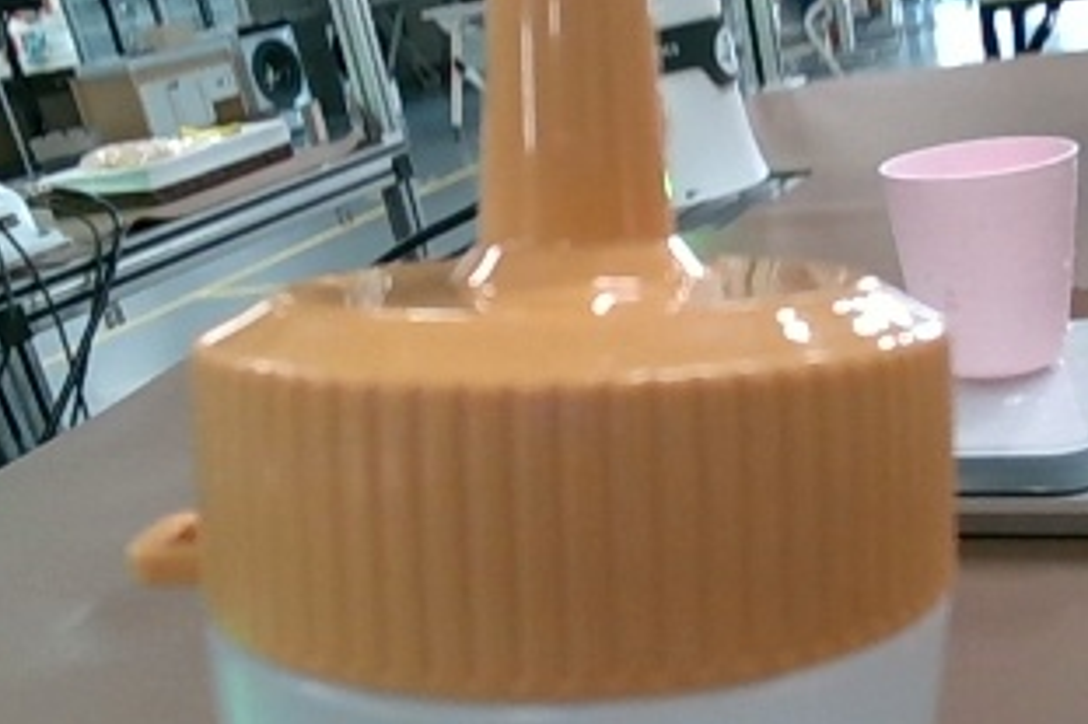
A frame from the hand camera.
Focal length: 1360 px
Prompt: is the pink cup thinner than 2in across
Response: no

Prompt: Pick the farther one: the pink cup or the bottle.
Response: pink cup

